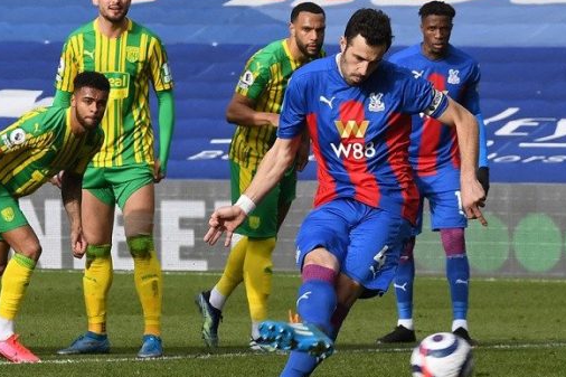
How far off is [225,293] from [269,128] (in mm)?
1050

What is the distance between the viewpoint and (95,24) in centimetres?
2005

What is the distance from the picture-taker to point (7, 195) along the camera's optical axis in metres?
19.2

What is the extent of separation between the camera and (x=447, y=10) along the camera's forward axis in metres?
21.5

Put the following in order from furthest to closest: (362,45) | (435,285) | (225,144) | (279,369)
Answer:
(225,144)
(435,285)
(279,369)
(362,45)

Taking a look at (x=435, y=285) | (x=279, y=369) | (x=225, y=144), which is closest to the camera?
(x=279, y=369)

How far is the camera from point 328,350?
1325 cm

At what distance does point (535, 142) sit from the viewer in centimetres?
3777

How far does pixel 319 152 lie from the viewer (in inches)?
589

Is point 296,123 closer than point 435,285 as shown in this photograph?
Yes

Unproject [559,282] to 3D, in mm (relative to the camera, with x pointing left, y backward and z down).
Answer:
(-2525, -32197, 857)

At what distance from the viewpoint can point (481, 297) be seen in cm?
2941

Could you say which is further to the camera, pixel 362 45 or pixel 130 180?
pixel 130 180

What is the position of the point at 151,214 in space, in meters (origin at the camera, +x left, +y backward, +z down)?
(0.74, -19.85, 0.14)

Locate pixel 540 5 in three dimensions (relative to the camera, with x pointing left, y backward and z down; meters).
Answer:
(-3.54, -48.50, -2.52)

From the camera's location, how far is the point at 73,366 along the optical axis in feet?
59.9

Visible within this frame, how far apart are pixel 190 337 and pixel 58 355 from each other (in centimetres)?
305

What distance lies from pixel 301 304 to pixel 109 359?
5.25 m

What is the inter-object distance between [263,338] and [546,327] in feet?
38.3

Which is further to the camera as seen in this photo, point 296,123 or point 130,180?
point 130,180

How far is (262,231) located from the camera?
21.3 metres

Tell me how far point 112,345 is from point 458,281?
2203 mm

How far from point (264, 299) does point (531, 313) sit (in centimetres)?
550
